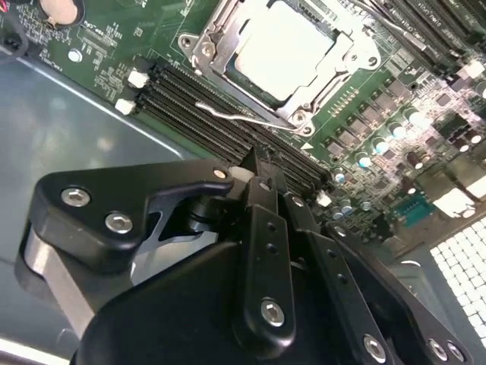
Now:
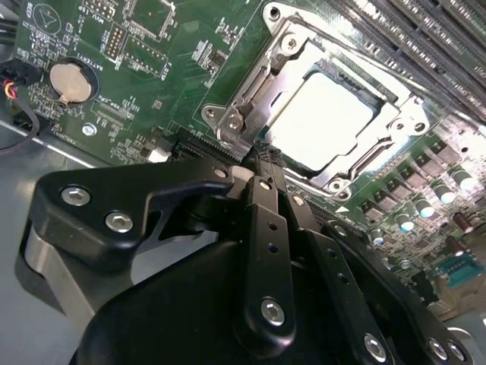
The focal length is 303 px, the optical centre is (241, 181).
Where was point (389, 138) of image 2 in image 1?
[346, 71]
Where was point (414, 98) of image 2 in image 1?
[366, 30]
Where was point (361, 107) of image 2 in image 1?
[318, 36]
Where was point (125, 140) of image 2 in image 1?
[108, 68]
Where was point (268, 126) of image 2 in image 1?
[237, 53]
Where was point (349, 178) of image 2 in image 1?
[311, 111]
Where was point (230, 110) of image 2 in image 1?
[203, 38]
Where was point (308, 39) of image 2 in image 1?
out of view
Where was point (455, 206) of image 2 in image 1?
[408, 145]
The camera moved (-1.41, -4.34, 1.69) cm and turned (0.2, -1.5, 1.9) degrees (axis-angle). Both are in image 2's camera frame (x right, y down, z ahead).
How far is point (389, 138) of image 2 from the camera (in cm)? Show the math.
In image 1: (346, 71)
Lens distortion: small
Corrected for the turn = (346, 71) rotated by (-0.2, 1.5, -1.9) degrees = (351, 68)
Disparity in y = 68 - 138 = -70 px
Pixels from centre = 68 - 181 = -113 px
Depth = (focal length * move down - pixels from centre * move ahead) / disparity = (303 * (-4.34) - (-113) * 1.69) / (-70) = (-1315.02 - (-190.97)) / (-70) = -1124.05 / (-70) = 16.1 cm
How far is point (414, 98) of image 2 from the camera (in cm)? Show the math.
In image 1: (366, 30)
Lens distortion: small
Corrected for the turn = (366, 30) rotated by (-0.2, 1.5, -1.9) degrees = (370, 25)
Disparity in y = 25 - 98 = -73 px
Pixels from centre = 25 - 181 = -156 px
Depth = (focal length * move down - pixels from centre * move ahead) / disparity = (303 * (-4.34) - (-156) * 1.69) / (-73) = (-1315.02 - (-263.64)) / (-73) = -1051.38 / (-73) = 14.4 cm
